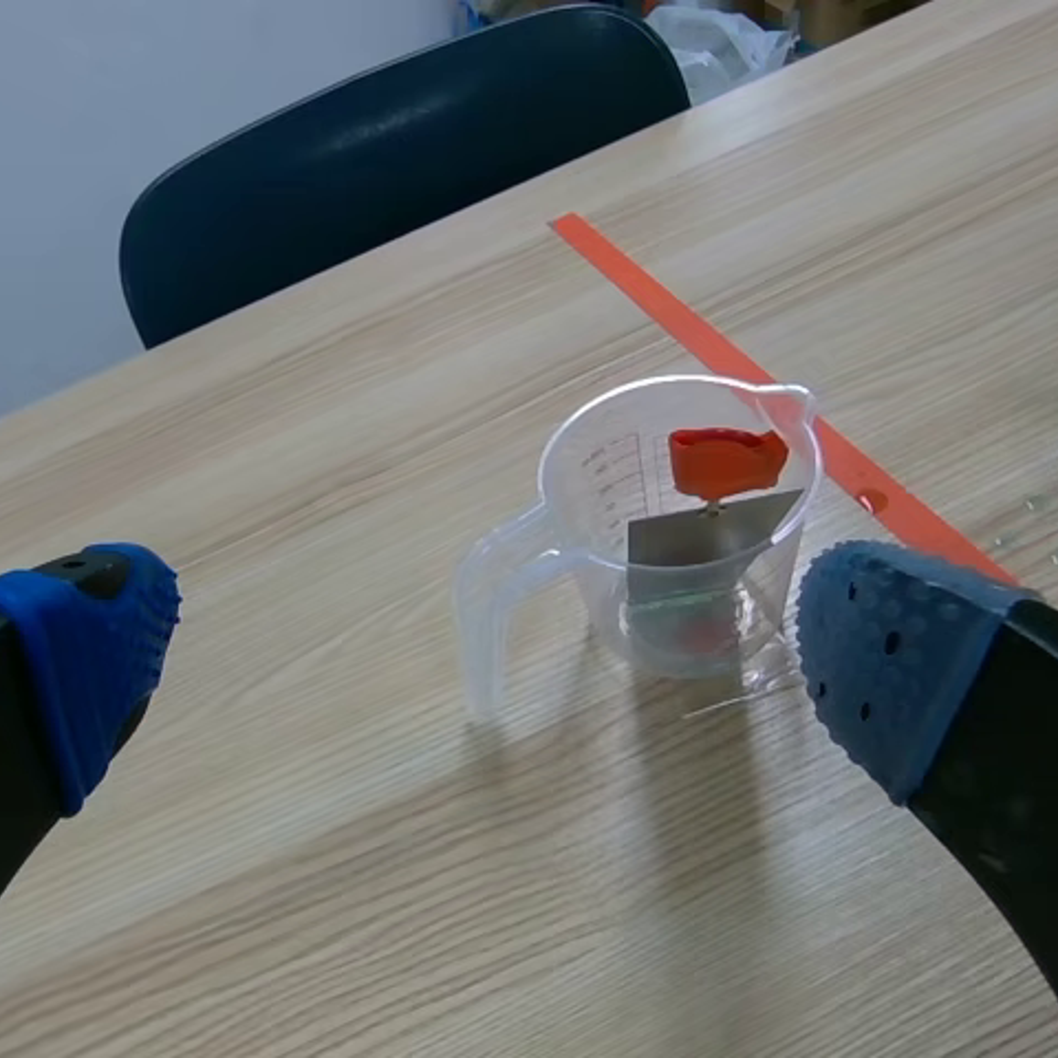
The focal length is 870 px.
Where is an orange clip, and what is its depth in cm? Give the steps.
Position in the image: (717, 461)
Edge pixels: (671, 465), (783, 465)
Apparent span = 783 − 671 = 112 px
Physical span ≈ 2.2 cm
Depth = focal length × physical span ÷ apparent span = 870 × 2.2 ÷ 112 = 17.1 cm
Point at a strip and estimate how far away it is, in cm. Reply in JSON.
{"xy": [909, 519], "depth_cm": 35.5}
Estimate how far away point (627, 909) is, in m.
0.289
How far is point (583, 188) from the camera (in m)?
0.593
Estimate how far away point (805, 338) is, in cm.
44.1
